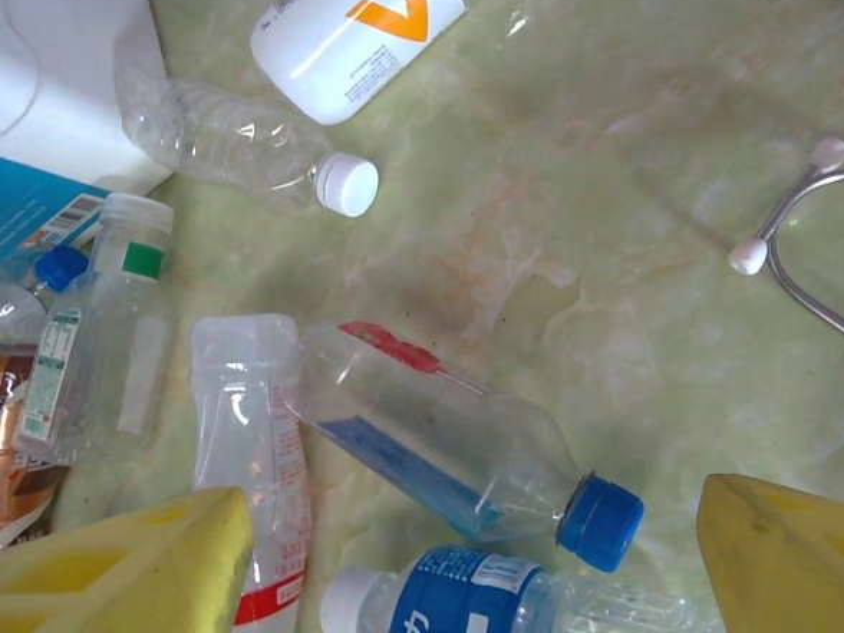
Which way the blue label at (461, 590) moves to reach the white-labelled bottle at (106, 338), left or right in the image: left.
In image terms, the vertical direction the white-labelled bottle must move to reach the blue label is down.
